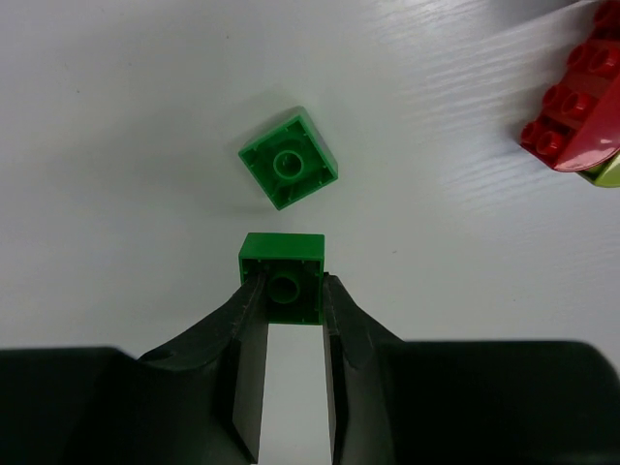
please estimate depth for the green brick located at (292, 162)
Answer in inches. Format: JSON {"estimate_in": 6.5}
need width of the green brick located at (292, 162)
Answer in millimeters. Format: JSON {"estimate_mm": 33}
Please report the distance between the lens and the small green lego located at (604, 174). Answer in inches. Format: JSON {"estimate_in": 5.8}
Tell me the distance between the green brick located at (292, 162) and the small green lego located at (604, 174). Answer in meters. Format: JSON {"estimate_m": 0.125}
